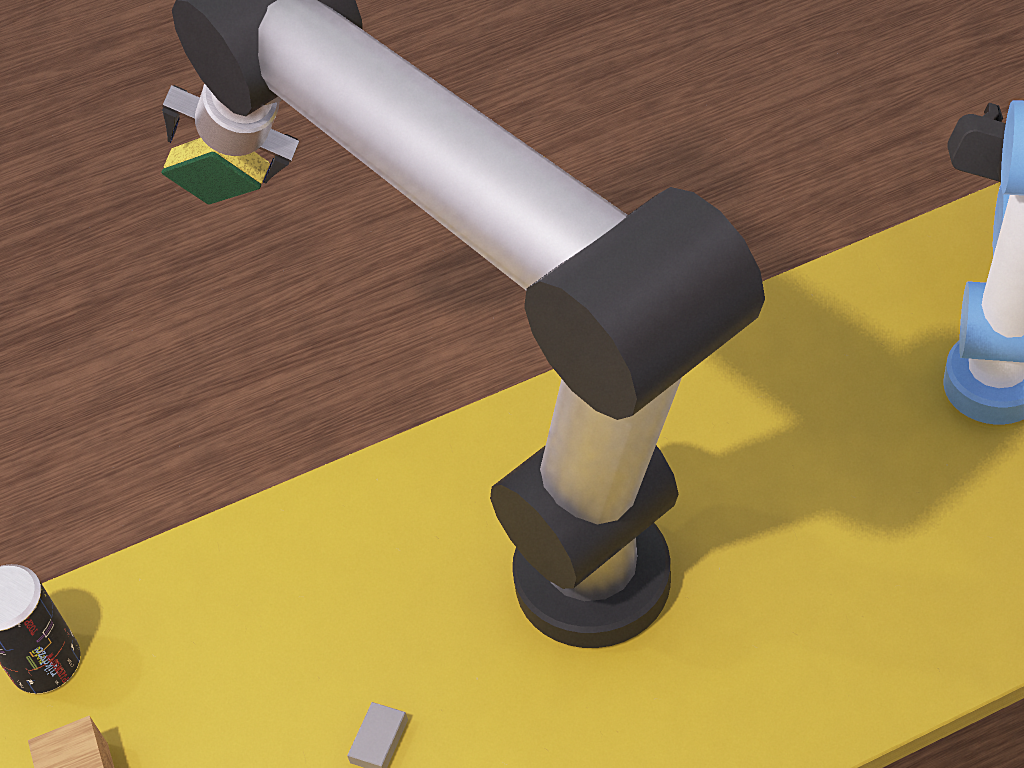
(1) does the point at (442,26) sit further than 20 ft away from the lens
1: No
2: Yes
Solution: 1
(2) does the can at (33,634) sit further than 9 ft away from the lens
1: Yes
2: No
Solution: 2
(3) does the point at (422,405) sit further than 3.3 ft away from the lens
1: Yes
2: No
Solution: 1
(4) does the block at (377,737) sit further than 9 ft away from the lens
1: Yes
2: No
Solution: 2
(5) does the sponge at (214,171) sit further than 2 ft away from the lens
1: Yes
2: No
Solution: 1
